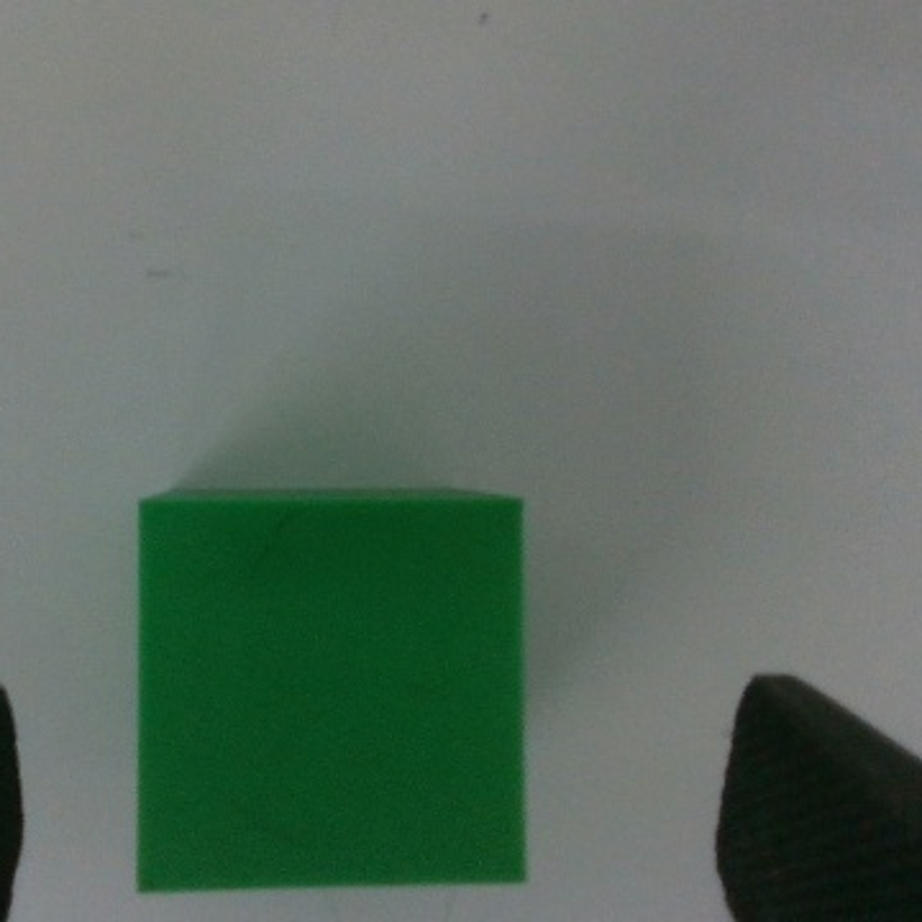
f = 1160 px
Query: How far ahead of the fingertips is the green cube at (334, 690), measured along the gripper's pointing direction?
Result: 2.6 centimetres more.
